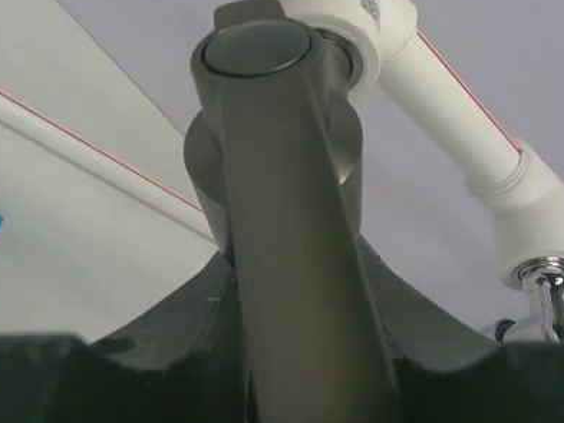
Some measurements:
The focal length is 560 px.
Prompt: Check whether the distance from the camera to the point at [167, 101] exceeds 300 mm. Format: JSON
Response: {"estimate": true}

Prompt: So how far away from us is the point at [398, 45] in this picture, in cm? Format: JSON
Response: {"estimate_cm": 19.0}

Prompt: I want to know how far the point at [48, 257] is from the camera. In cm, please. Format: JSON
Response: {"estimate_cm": 48.5}

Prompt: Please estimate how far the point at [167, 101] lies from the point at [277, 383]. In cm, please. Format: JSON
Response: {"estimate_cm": 60.8}

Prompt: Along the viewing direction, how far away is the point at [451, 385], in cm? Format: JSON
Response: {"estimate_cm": 4.4}

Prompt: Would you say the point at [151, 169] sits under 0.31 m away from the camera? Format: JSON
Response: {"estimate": false}

